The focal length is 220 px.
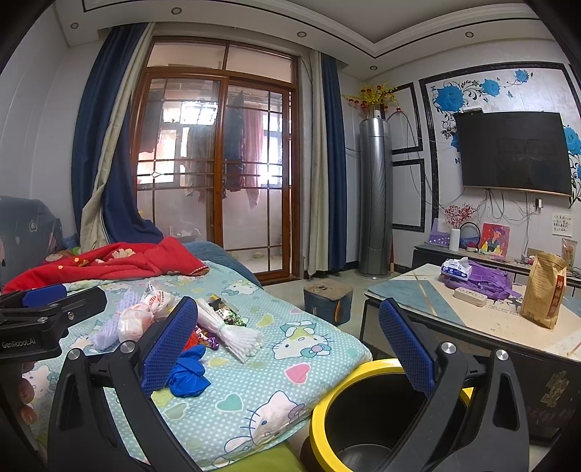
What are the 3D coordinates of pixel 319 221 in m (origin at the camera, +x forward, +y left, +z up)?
(2.183, -0.297, 0.171)

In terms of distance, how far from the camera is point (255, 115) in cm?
204.8

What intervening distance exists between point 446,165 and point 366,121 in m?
1.018

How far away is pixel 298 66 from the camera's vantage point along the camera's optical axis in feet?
6.823

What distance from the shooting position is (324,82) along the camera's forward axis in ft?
6.740

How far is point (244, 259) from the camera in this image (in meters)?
2.219

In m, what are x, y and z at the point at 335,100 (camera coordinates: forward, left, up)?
(2.102, -0.517, 1.533)

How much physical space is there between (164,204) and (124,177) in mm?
486

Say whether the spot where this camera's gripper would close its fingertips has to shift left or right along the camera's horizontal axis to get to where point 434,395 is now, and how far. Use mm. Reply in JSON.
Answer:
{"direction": "right", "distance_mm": 43}

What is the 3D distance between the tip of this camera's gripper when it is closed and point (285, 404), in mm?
175

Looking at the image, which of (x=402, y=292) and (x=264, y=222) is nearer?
(x=402, y=292)

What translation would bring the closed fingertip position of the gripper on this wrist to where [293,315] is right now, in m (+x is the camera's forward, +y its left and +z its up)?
(0.294, -0.008, -0.116)

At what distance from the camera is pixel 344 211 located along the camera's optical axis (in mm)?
2287

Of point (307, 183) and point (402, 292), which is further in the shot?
point (307, 183)

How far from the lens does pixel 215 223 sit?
1941 mm

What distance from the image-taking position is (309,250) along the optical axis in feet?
7.513

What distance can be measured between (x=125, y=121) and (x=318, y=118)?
5.958 feet

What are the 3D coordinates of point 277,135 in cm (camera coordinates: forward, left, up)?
(220.4, 12.4, 110.5)

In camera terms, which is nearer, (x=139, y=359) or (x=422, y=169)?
(x=139, y=359)

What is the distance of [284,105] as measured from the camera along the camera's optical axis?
7.160 feet

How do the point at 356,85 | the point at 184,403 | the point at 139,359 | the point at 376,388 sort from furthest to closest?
1. the point at 356,85
2. the point at 376,388
3. the point at 184,403
4. the point at 139,359

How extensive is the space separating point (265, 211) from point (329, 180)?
0.724m

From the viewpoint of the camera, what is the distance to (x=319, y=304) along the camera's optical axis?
1352mm

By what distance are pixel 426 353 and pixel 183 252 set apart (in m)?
0.704

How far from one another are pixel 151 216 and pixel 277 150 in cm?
142.3

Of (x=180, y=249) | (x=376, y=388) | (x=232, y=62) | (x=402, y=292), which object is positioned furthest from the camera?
(x=232, y=62)

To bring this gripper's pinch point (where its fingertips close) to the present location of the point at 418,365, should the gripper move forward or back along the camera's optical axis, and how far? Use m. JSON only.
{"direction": "back", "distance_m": 0.062}
